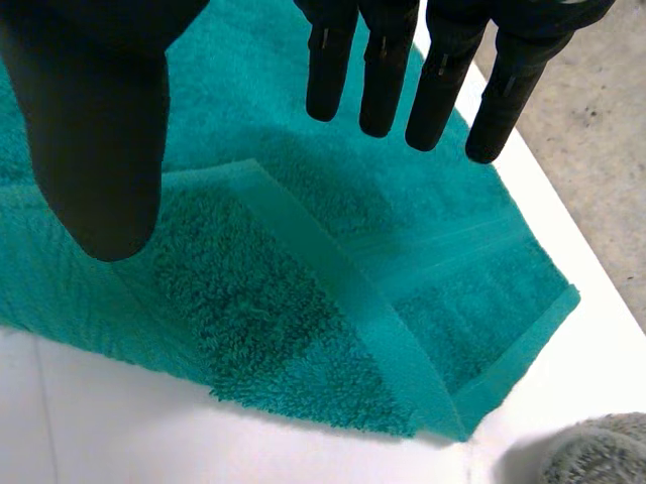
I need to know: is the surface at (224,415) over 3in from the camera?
yes
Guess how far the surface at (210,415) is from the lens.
approximately 4.8in
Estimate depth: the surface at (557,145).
approximately 19.3in
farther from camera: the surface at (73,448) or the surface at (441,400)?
the surface at (441,400)
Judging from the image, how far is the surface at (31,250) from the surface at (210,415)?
approximately 2.8in
